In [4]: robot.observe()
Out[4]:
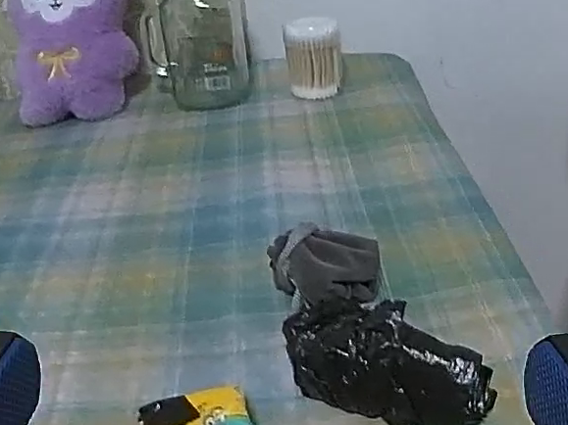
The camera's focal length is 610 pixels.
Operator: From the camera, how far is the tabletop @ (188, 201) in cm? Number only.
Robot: 45.5
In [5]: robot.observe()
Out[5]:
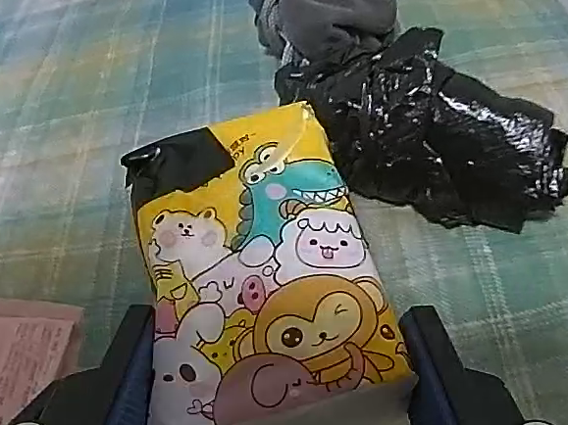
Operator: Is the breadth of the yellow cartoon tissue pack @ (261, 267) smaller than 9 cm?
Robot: yep
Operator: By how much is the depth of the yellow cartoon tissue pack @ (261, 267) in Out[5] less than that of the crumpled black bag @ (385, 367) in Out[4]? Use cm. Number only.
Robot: 14.4
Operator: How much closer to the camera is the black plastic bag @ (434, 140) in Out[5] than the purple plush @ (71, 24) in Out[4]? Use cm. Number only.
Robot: 39.1
